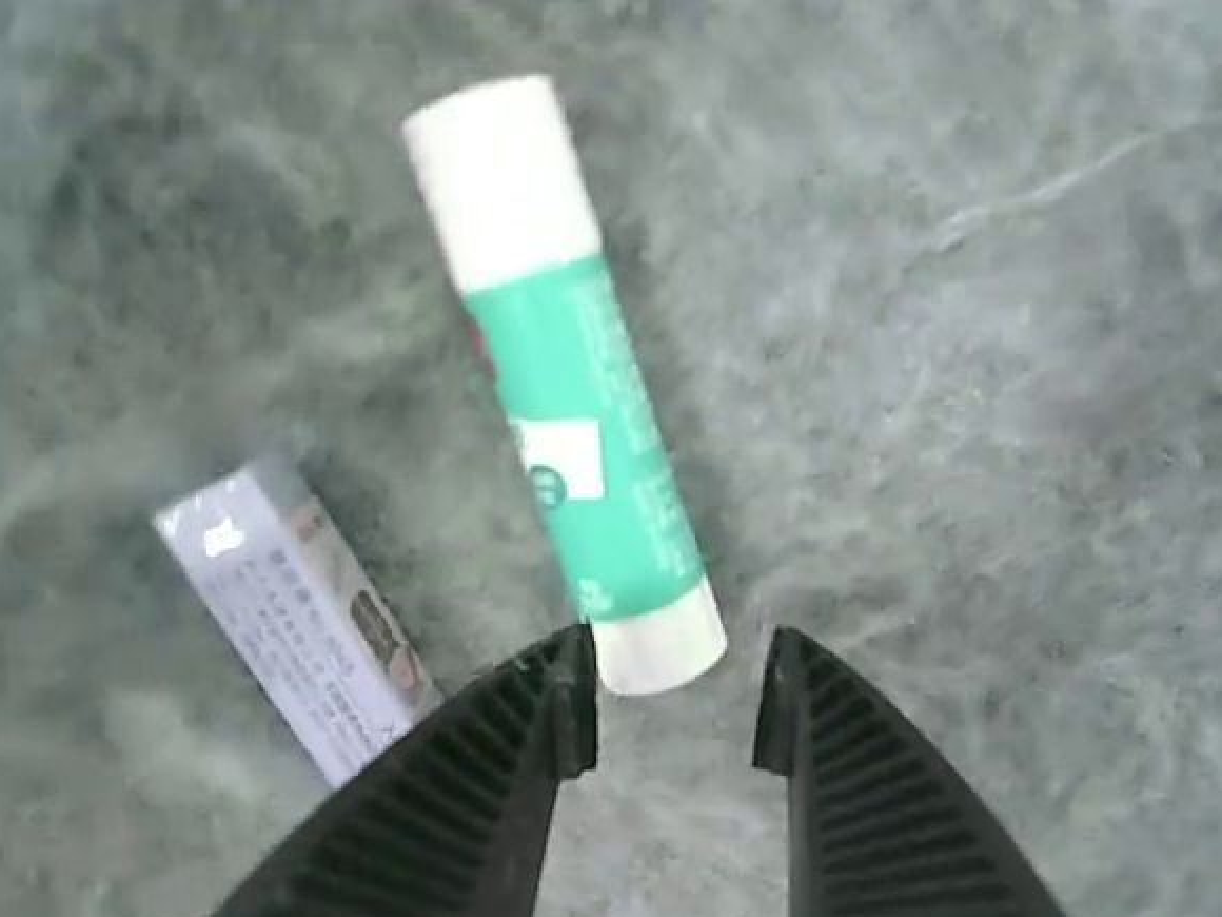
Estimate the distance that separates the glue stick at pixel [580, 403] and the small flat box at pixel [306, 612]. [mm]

The distance is about 48 mm.

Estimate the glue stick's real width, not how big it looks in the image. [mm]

It's about 19 mm across.

